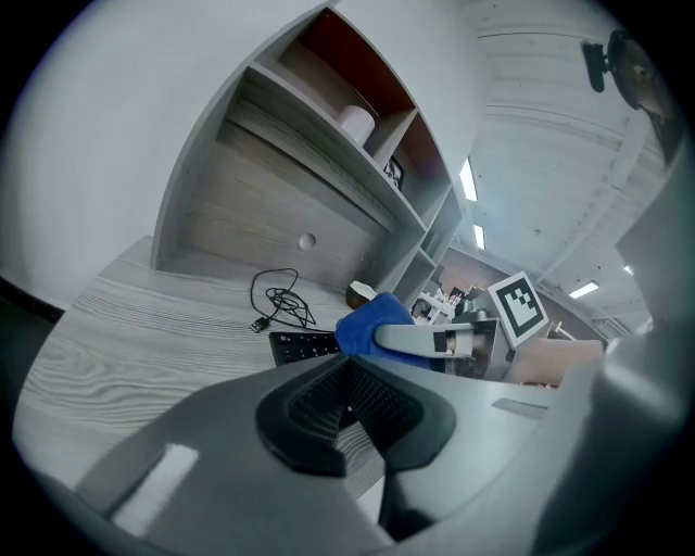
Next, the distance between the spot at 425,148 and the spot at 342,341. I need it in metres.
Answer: 0.579
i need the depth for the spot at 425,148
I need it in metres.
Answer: 0.403
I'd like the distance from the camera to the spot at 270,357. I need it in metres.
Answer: 0.181
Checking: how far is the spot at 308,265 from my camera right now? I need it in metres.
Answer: 0.495
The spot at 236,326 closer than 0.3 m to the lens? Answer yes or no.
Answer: yes
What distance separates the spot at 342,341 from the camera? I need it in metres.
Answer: 0.177
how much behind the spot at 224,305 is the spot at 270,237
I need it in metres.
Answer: 0.178
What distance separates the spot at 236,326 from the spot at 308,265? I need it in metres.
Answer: 0.320
